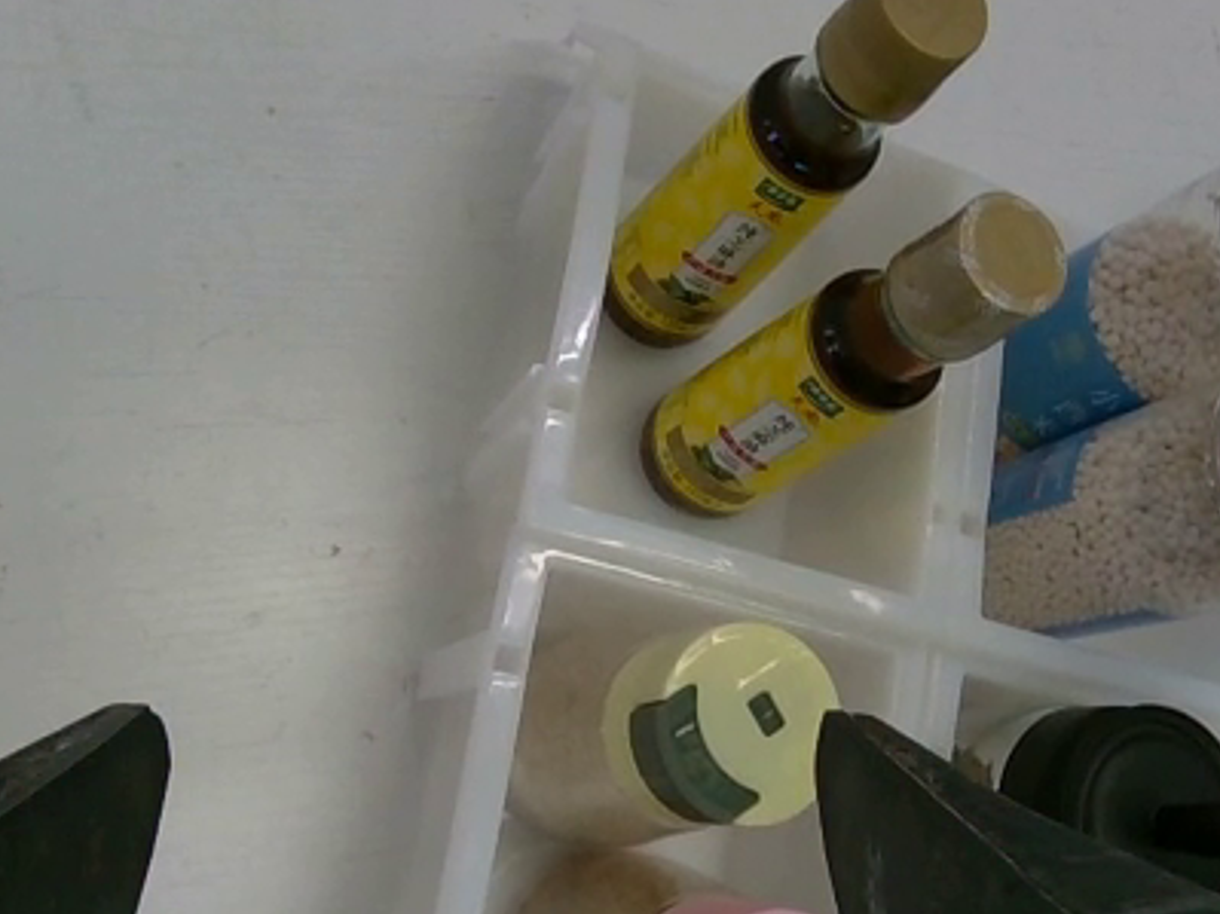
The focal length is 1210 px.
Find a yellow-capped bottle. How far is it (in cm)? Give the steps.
Pixel: (799, 139)
Opposite edges: (742, 99), (842, 194)
Size in pixels = sqrt((842 - 742)^2 + (194 - 99)^2) = 138 px
Real size: about 3.4 cm
Distance = focal length * real size / size in pixels = 1210 * 3.4 / 138 = 29.8 cm
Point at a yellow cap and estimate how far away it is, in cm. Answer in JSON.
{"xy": [906, 25], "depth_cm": 25.1}
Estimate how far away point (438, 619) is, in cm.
36.4
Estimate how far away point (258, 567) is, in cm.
34.9
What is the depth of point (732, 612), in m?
0.31
